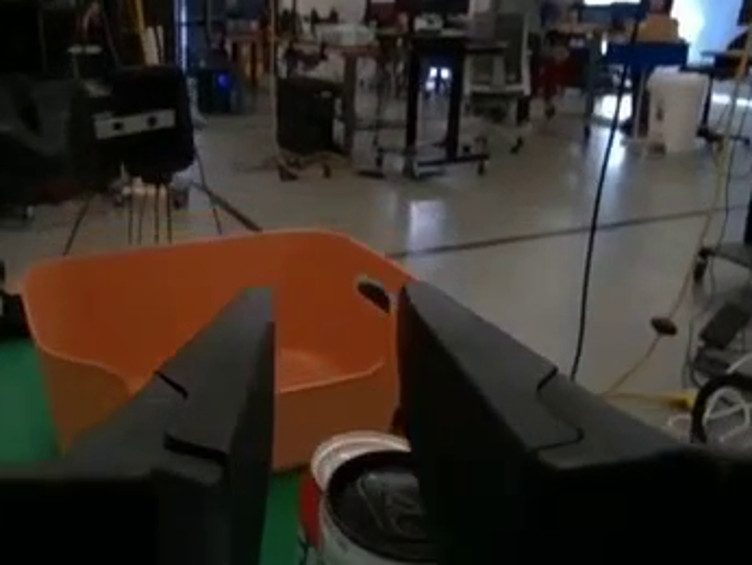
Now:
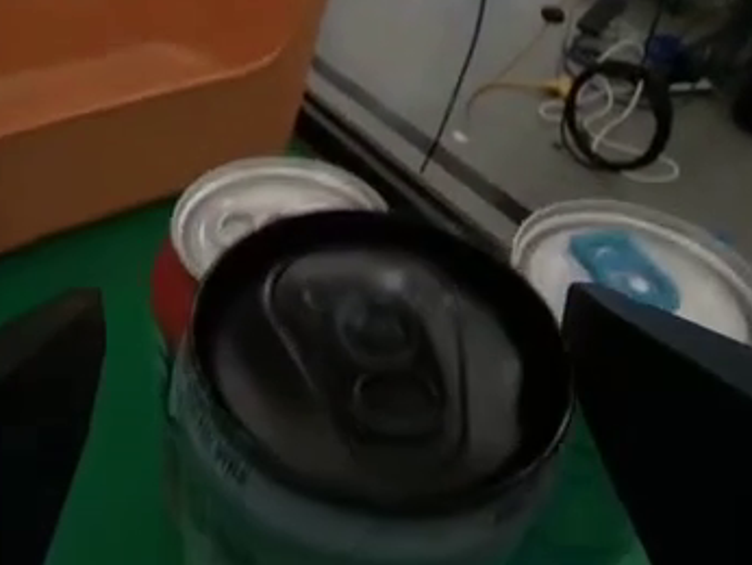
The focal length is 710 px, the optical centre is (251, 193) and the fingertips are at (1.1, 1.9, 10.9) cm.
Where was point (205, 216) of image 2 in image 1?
[329, 460]
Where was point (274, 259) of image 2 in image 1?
[361, 470]
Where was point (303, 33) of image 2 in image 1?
[398, 351]
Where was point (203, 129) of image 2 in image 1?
[325, 415]
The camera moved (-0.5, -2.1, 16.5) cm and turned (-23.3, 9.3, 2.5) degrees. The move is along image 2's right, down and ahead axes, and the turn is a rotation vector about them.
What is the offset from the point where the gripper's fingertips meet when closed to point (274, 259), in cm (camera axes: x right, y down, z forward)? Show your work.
Match in image 1: (361, 470)
Lens distortion: small
Corrected for the turn = (361, 470) rotated by (23.3, -9.3, -2.5) degrees = (245, 164)
Shift in y = 164 − 259 = -95 px
Pixels from centre = 164 − 193 = -29 px
Depth = (focal length × move down − pixels from centre × move ahead) ÷ shift = (710 × (-2.1) − (-29) × 16.5) ÷ (-95) = (-1491 − (-478.5)) ÷ (-95) = -1012.5 ÷ (-95) = 10.7 cm
Right of the camera = (x − centre x) × depth ÷ focal length = (274 − 251) × 10.7 ÷ 710 = 0.3 cm
Down from the camera = (y − centre y) × depth ÷ focal length = (259 − 193) × 10.7 ÷ 710 = 1.0 cm
Offset = (right, down, depth) − fingertips = (0.3, 1.0, 10.7) − (1.1, 1.9, 10.9) = (-0.8, -0.9, -0.2) cm
Between the fingers? yes
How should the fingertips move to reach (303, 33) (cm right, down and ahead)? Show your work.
Match in image 1: (398, 351)
Lens distortion: small, but there's too little parallax to triangulate reliably
Estimated depth ≈ 33.8 cm
Right of the camera = (x − centre x) × depth ÷ focal length = (303 − 251) × 33.8 ÷ 710 = 2.5 cm
Down from the camera = (y − centre y) × depth ÷ focal length = (33 − 193) × 33.8 ÷ 710 = -7.6 cm
Offset = (right, down, depth) − fingertips = (2.5, -7.6, 33.8) − (1.1, 1.9, 10.9) = (1.4, -9.5, 22.9) cm
Between the fingers? no
